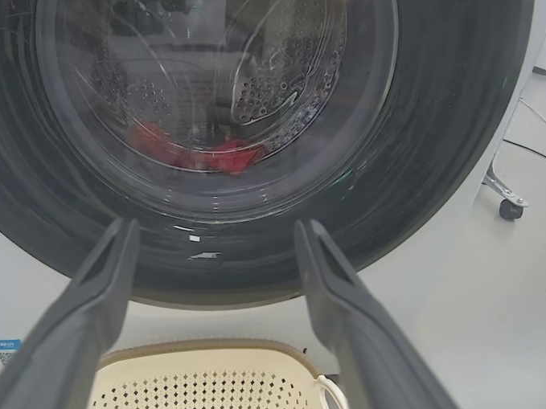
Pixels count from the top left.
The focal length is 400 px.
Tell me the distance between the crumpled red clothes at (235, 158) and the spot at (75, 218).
16.1 cm
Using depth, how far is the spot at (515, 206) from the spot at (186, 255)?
94.4 cm
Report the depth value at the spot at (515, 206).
102.7 cm
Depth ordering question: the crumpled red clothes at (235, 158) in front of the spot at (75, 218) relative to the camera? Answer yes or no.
no
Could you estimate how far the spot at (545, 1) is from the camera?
31.4 cm
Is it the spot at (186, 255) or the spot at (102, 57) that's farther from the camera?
the spot at (186, 255)
